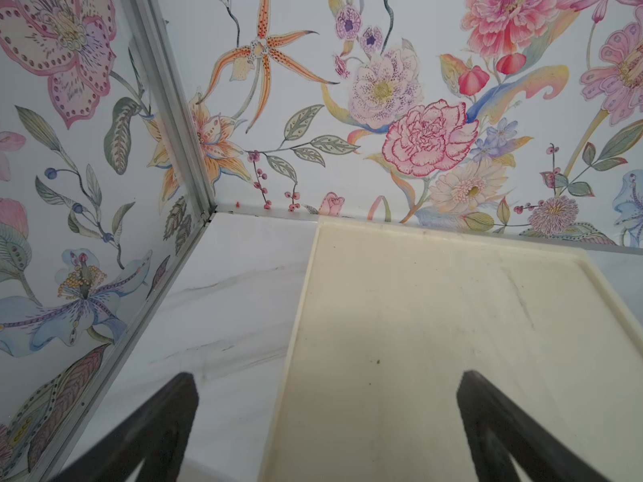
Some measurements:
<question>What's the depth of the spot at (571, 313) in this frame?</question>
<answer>about 159 mm</answer>
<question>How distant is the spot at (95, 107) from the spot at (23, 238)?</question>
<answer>about 171 mm</answer>
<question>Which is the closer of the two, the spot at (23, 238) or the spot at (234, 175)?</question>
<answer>the spot at (23, 238)</answer>
